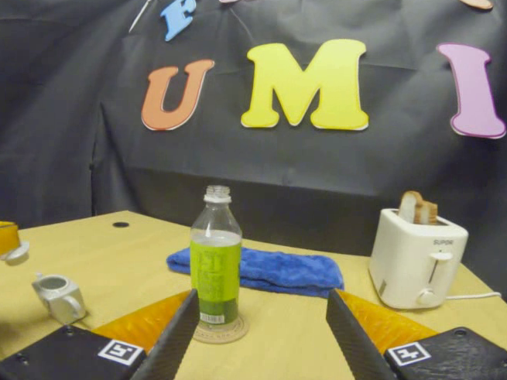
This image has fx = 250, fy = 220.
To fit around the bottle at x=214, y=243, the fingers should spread six centimetres.
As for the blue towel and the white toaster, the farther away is the blue towel.
